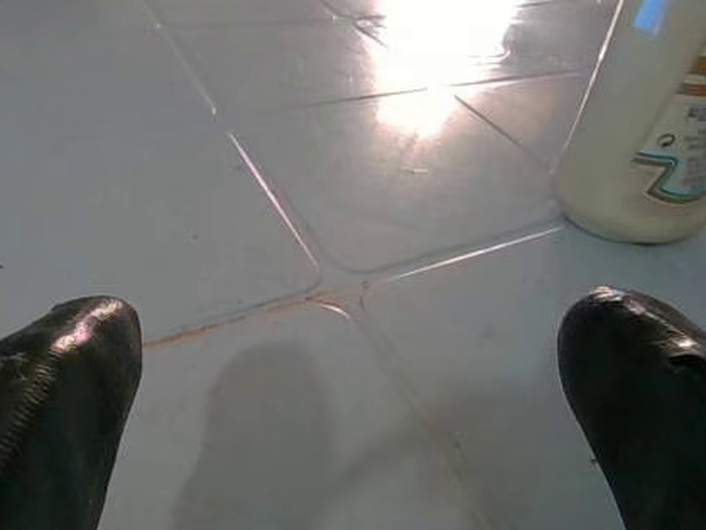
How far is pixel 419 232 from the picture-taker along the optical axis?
8.82 inches

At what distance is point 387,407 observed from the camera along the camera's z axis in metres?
0.157

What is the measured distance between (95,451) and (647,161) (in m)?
0.189

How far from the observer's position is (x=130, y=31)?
36.4cm

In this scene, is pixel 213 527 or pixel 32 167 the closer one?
pixel 213 527

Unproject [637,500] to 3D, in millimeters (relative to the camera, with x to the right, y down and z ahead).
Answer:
(34, 28, 84)

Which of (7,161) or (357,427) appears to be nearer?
(357,427)

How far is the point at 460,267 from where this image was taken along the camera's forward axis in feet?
0.688

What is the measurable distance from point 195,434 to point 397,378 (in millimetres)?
50

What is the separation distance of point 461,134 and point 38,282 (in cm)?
18.3

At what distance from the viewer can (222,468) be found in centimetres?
13.7

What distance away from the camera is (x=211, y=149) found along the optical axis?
0.840 ft

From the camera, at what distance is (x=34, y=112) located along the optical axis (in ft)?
0.874

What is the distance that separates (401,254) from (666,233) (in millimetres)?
88

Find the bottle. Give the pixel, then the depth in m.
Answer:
[686,53], 0.200 m

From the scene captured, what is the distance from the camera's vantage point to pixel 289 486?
0.136 metres

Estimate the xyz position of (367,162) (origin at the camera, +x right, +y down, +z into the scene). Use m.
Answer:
(0.005, -0.038, 0.263)

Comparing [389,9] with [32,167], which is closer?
[32,167]
